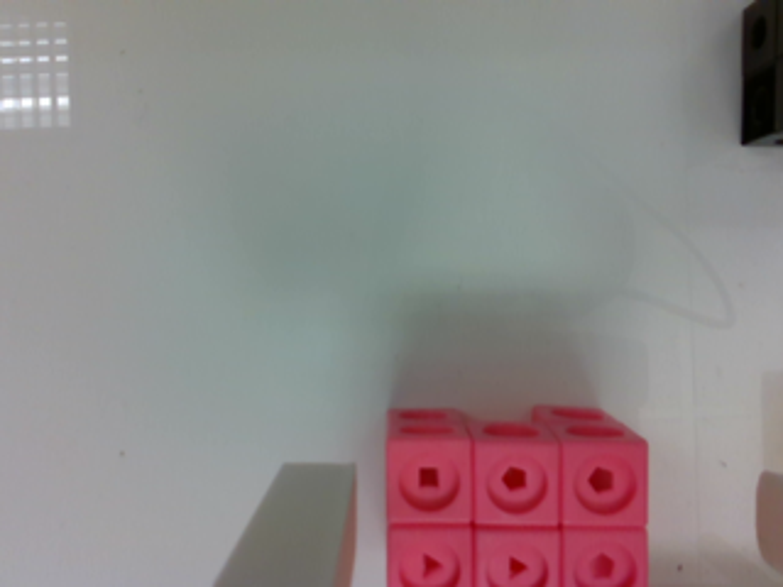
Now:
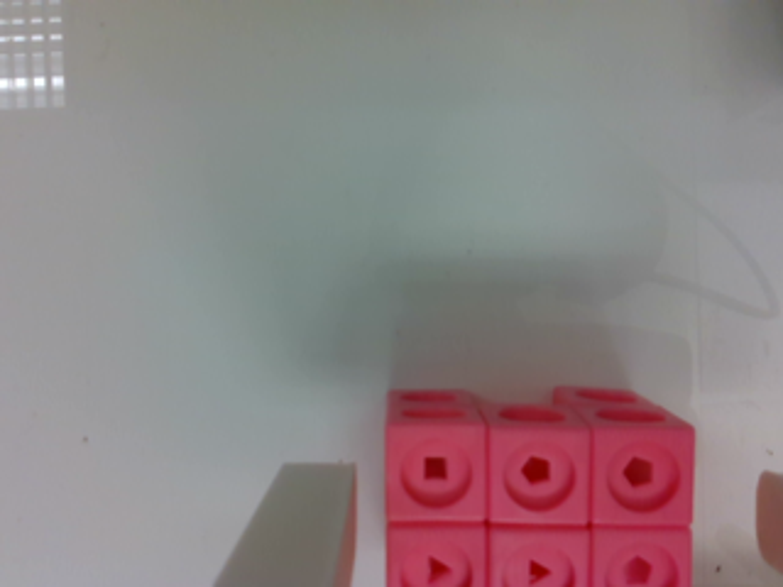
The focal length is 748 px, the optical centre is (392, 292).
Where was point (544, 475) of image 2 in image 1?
[521, 483]
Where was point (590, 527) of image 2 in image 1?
[561, 527]
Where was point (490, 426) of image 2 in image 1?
[475, 441]
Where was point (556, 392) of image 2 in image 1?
[534, 410]
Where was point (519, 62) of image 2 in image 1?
[501, 121]
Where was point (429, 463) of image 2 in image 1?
[423, 473]
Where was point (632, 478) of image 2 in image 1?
[596, 485]
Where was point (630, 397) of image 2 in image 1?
[597, 415]
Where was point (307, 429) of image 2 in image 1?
[316, 443]
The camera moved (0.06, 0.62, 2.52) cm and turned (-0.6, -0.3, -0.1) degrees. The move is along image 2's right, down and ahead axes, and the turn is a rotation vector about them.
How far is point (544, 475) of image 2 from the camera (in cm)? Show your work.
In image 1: (521, 483)
Lens distortion: small
Corrected for the turn = (521, 483) rotated by (0.6, 0.3, 0.1) degrees = (524, 475)
Disparity in x = 524 - 544 = -20 px
Pixels from centre = 524 - 392 = 132 px
Depth = (focal length × move right - pixels from centre × move ahead) / disparity = (748 × 0.06 - 132 × 2.52) / (-20) = (44.88 - 332.64) / (-20) = -287.76 / (-20) = 14.4 cm
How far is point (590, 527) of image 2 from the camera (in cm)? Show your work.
In image 1: (561, 527)
Lens distortion: small
Corrected for the turn = (561, 527) rotated by (0.6, 0.3, 0.1) degrees = (564, 519)
Disparity in x = 564 - 590 = -26 px
Pixels from centre = 564 - 392 = 172 px
Depth = (focal length × move right - pixels from centre × move ahead) / disparity = (748 × 0.06 - 172 × 2.52) / (-26) = (44.88 - 433.44) / (-26) = -388.56 / (-26) = 14.9 cm
